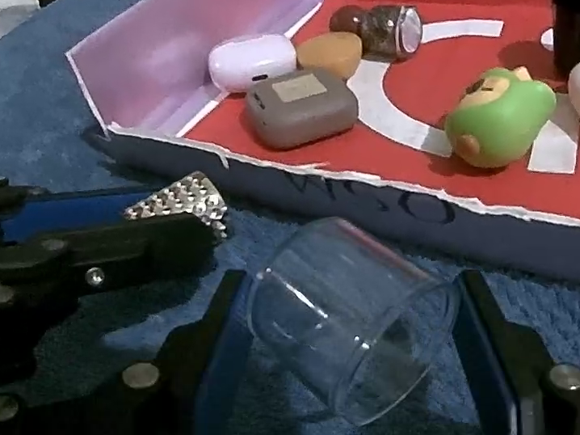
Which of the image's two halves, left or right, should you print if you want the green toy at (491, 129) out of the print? left
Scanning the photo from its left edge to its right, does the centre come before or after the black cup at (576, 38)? before
